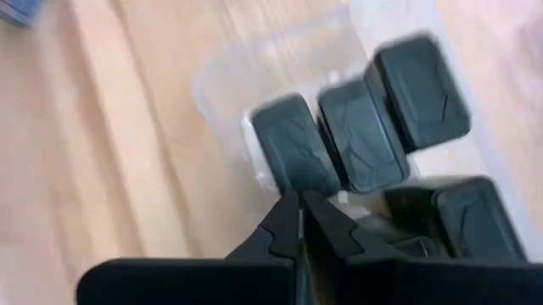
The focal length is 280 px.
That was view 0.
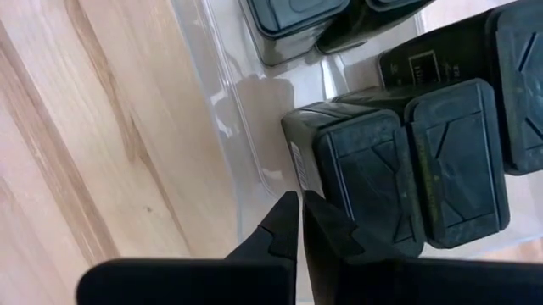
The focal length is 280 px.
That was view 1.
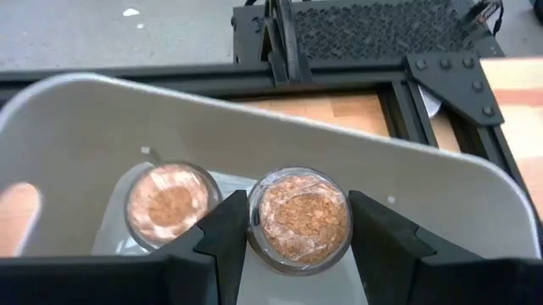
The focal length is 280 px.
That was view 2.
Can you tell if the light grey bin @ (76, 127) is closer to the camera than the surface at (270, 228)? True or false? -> false
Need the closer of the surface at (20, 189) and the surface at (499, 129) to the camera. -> the surface at (20, 189)
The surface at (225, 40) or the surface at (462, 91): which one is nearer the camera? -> the surface at (462, 91)
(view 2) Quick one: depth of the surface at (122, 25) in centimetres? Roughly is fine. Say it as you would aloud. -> one hundred eighteen centimetres
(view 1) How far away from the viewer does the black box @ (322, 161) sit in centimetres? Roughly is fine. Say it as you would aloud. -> nine centimetres
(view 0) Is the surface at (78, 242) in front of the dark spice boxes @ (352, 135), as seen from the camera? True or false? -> false
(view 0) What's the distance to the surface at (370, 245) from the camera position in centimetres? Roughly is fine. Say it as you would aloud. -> six centimetres
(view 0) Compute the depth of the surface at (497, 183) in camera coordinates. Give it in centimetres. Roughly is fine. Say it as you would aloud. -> twenty centimetres
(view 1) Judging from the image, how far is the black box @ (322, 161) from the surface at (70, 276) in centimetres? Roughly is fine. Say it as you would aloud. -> twenty centimetres
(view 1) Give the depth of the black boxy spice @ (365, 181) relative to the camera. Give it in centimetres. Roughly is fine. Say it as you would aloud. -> nine centimetres
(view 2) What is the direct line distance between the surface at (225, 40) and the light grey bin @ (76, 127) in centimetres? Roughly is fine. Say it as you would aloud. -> one hundred twenty-two centimetres
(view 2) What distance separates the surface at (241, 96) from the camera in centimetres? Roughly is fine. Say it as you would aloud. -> nineteen centimetres
